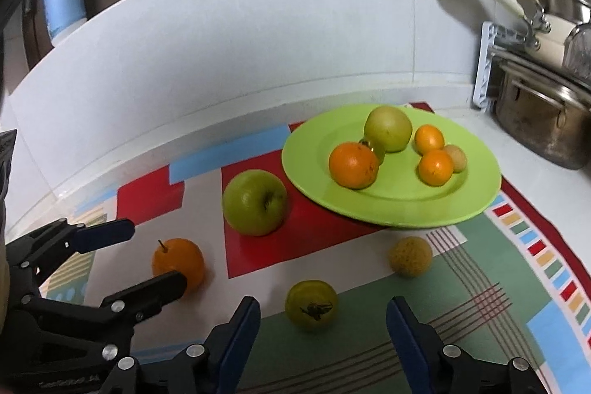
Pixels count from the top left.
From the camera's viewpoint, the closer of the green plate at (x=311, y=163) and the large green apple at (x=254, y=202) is the large green apple.
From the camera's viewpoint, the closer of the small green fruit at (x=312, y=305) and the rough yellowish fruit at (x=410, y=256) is the small green fruit.
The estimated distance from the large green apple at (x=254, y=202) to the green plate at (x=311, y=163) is 8.6 cm.
